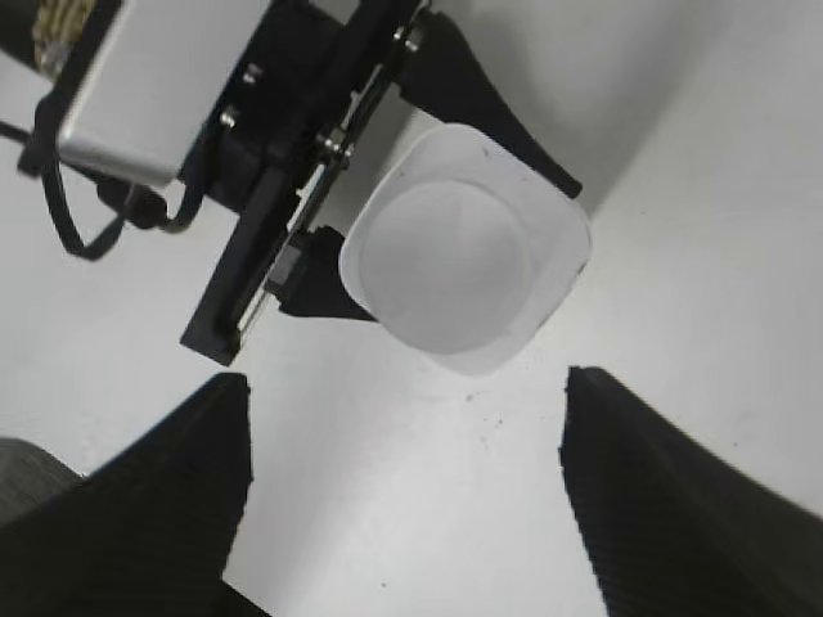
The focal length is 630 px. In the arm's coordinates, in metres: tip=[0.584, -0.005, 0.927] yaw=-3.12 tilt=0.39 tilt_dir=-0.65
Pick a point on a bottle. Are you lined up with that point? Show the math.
Bottle: pixel (558, 265)
Spot straight below the gripper: (445, 368)
Gap right in the picture ≈ 0.023 m
Gap up in the picture ≈ 0.021 m
Picture right, in the arm's axes = (cos(yaw), sin(yaw)) = (cos(-3.12), sin(-3.12)) = (-1.000, -0.022)
Picture up, in the arm's axes = (-sin(yaw), cos(yaw)) = (0.022, -1.000)
Move = gap right × picture right + gap up × picture up = 0.023 × (-1.000, -0.022) + 0.021 × (0.022, -1.000) = (-0.023, -0.022) m
Goal = tip + move = (0.584, -0.005) + (-0.023, -0.022) = (0.561, -0.027) m
Distance to move = √((-0.023)² + (-0.022)²) = 0.032 m
Lined up (within 0.02 m)? 0.032 ≥ 0.02, so no
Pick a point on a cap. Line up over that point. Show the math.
Cap: pixel (450, 251)
Spot straight below the gripper: (445, 368)
Gap right in the picture ≈ 0.002 m
Gap up in the picture ≈ 0.028 m
Picture right, in the arm's axes = (cos(yaw), sin(yaw)) = (cos(-3.12), sin(-3.12)) = (-1.000, -0.022)
Picture up, in the arm's axes = (-sin(yaw), cos(yaw)) = (0.022, -1.000)
Move = gap right × picture right + gap up × picture up = 0.002 × (-1.000, -0.022) + 0.028 × (0.022, -1.000) = (-0.001, -0.028) m
Goal = tip + move = (0.584, -0.005) + (-0.001, -0.028) = (0.583, -0.033) m
Distance to move = √((-0.001)² + (-0.028)²) = 0.028 m
Lined up to begin with (within 0.02 m)? 0.028 ≥ 0.02, so no
